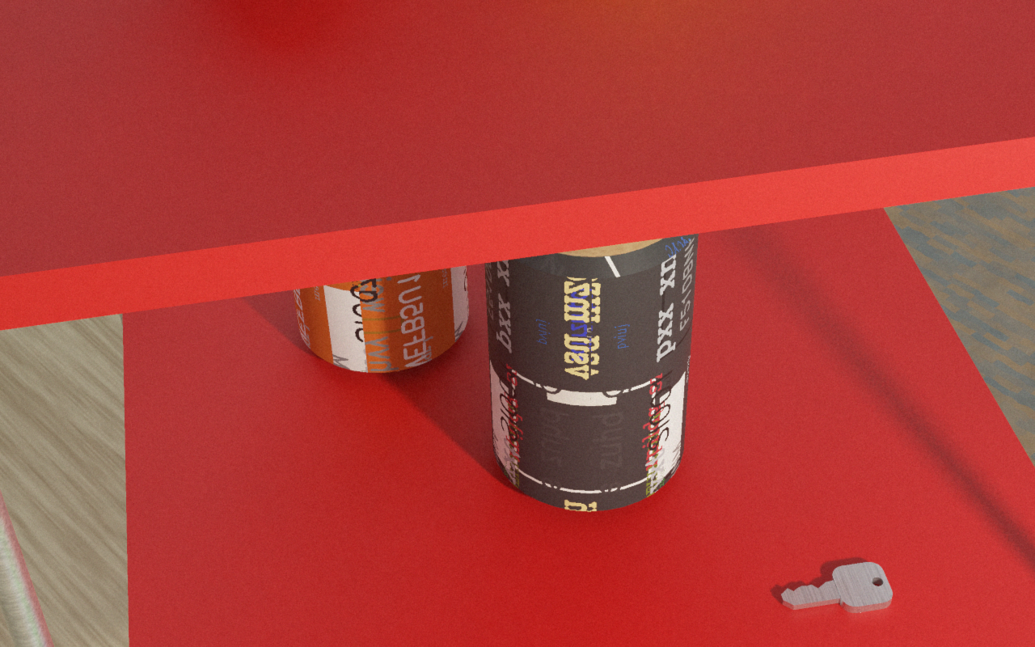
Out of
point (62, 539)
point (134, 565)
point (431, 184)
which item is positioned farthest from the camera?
point (62, 539)

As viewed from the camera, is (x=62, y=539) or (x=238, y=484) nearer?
(x=238, y=484)

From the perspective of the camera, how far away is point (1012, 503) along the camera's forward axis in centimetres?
61.0

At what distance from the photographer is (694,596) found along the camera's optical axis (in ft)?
1.905

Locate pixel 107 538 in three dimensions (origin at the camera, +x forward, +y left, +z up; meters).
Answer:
(0.956, 0.239, -0.125)

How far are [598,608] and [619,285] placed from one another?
122 mm

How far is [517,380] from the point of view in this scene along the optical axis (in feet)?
1.881

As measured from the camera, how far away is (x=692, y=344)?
2.224 ft

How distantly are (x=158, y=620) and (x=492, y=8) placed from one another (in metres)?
0.282

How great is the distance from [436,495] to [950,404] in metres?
0.207

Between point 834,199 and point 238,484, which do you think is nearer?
point 834,199

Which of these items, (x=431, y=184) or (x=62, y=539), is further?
(x=62, y=539)

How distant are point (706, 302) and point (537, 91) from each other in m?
0.338

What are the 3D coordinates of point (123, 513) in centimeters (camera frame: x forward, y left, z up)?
(97.0, 23.3, -11.3)

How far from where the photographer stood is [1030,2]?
394 mm

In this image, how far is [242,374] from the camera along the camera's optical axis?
670 millimetres

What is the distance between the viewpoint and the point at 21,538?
3.142 feet

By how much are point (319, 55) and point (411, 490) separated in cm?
26.9

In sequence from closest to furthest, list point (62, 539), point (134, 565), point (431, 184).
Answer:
point (431, 184) < point (134, 565) < point (62, 539)

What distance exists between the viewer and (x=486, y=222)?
34.0 centimetres

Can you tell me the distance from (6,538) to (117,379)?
0.700 m

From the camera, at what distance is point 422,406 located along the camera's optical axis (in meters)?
0.654

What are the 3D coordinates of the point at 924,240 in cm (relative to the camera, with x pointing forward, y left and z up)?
(219.7, -54.5, 11.1)
